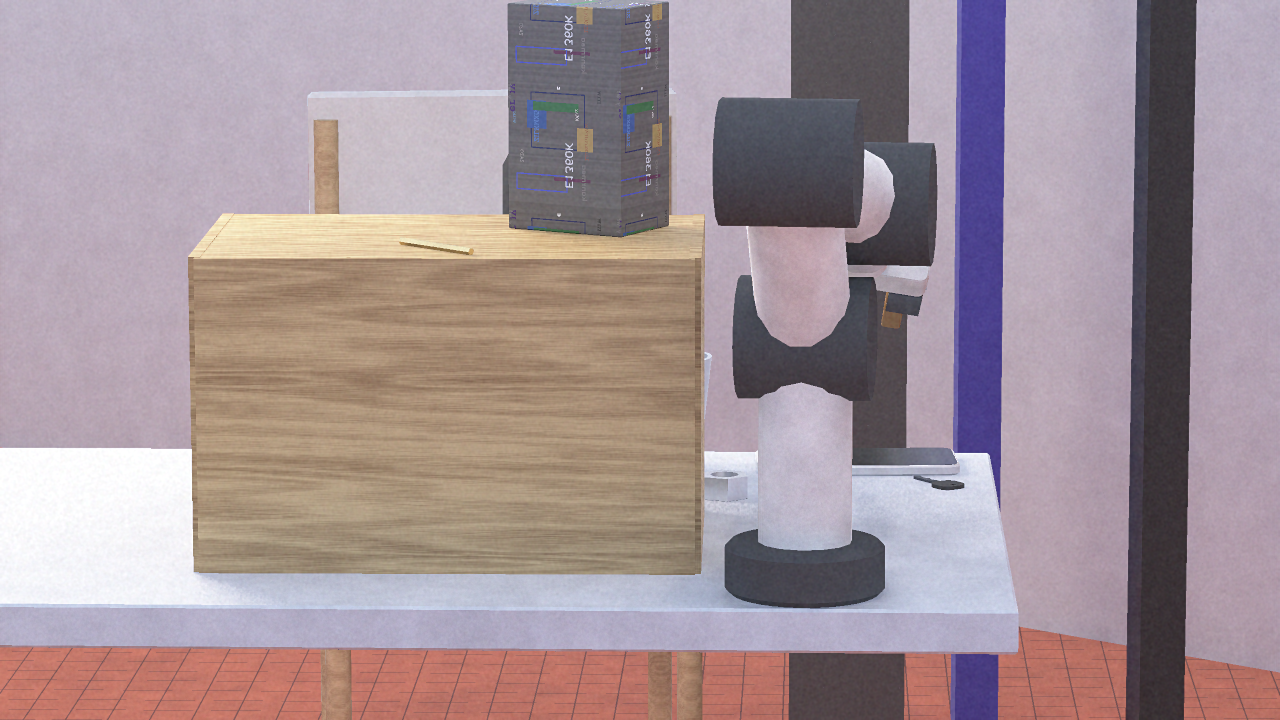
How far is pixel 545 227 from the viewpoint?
334.7cm

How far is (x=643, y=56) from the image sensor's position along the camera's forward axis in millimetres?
3322

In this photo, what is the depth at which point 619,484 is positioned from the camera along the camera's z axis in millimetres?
3243

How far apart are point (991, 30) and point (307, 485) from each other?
8.387 ft

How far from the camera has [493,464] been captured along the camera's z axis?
10.640 feet

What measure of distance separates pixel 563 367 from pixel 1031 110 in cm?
324.5

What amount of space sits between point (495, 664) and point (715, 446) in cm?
66.9

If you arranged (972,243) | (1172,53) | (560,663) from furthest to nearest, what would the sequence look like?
(560,663)
(972,243)
(1172,53)

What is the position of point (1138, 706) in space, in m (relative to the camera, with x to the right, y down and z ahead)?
(0.560, 0.389, 5.346)

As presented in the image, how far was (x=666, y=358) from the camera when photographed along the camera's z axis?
322.8 cm

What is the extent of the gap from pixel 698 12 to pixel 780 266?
371.3cm

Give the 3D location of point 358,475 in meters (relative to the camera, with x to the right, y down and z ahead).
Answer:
(-0.192, 0.079, 3.247)

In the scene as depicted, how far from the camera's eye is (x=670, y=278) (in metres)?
3.219

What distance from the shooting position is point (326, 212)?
17.754 ft

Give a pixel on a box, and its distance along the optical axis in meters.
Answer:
(588, 116), 3.316 meters

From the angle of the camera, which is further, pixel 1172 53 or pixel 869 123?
pixel 1172 53

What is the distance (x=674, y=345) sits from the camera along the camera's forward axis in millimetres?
3226

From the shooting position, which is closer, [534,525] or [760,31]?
[534,525]
